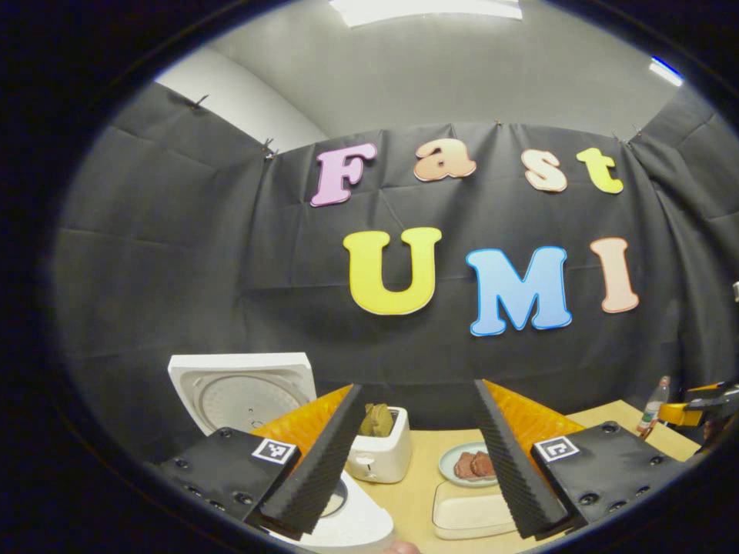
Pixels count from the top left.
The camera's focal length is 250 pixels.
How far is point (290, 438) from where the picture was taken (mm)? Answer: 83 millimetres
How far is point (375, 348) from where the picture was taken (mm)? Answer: 838 millimetres
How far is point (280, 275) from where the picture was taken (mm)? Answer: 1011 millimetres
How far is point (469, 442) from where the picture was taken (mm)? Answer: 574 millimetres
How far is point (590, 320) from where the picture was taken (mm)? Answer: 590 millimetres
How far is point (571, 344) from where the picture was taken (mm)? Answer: 604 millimetres
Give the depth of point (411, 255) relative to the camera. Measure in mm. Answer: 869 millimetres
